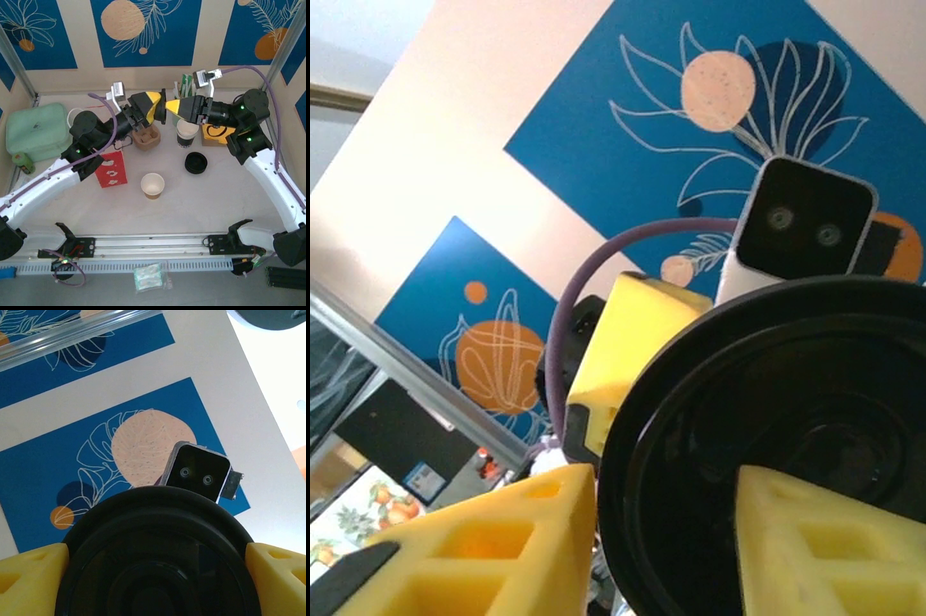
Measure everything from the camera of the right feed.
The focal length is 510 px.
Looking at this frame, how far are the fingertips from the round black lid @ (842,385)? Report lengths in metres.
0.040
